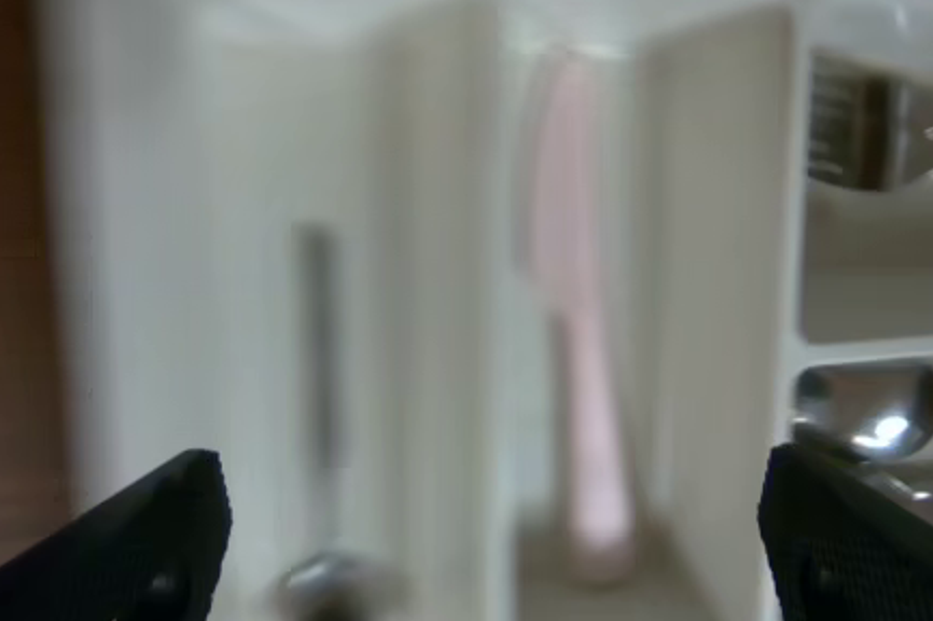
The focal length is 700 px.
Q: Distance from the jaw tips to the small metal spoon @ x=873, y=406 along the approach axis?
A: It's 12.4 cm.
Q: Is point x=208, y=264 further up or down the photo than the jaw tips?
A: Point x=208, y=264 is further up in the photo.
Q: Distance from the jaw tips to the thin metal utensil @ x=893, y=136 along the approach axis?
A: It's 15.8 cm.
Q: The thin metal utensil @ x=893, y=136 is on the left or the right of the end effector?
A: For the thin metal utensil @ x=893, y=136, it's right.
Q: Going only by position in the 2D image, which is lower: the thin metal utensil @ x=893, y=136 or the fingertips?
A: The fingertips are lower in the 2D image.
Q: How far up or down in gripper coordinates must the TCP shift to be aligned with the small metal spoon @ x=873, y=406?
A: Move 9.0 cm down.
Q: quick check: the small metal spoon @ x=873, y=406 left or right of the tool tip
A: Pretty sure it's right.
